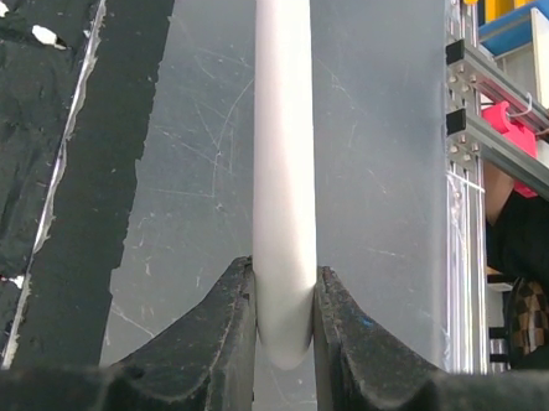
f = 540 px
When the spot at (342, 6) and the spot at (66, 52) are compared by distance to the camera, the closer is the spot at (66, 52).
Between the spot at (20, 64) and the spot at (366, 149), the greater distance from the camera belongs to the spot at (366, 149).
The spot at (31, 182) sits 34.4 cm from the camera.
The distance between the lens and the spot at (200, 191) is 42.1 cm.
